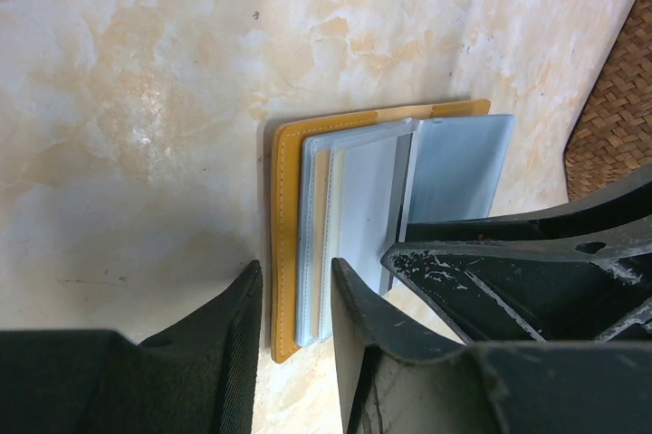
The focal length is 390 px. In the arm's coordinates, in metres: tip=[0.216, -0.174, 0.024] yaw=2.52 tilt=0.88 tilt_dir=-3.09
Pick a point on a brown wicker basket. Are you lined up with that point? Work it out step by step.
Brown wicker basket: pixel (624, 135)
Spot straight below the gripper: (287, 261)
Error right in the picture ≈ 0.405 m
Error up in the picture ≈ 0.011 m
Picture right, in the arm's axes = (cos(yaw), sin(yaw)) = (cos(2.52), sin(2.52)) = (-0.813, 0.582)
Picture up, in the arm's axes = (-sin(yaw), cos(yaw)) = (-0.582, -0.813)
Move = error right * picture right + error up * picture up = 0.405 * (-0.813, 0.582) + 0.011 * (-0.582, -0.813) = (-0.336, 0.227) m
Target = tip + move = (0.216, -0.174) + (-0.336, 0.227) = (-0.120, 0.053) m
Distance to move = sqrt((-0.336)^2 + 0.227^2) = 0.405 m
Lined up (within 0.02 m)? 0.405 >= 0.02, so no
